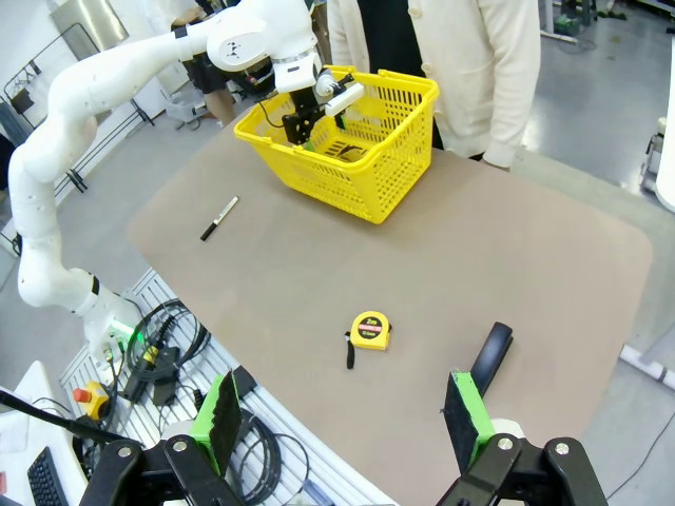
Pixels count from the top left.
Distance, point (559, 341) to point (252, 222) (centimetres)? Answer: Looks like 65.8 centimetres.
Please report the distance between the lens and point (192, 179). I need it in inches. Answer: Roughly 40.9 inches.
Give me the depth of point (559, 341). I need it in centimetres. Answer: It's roughly 49.5 centimetres from the lens.
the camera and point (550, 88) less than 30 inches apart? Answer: No.
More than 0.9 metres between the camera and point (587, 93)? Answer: Yes.
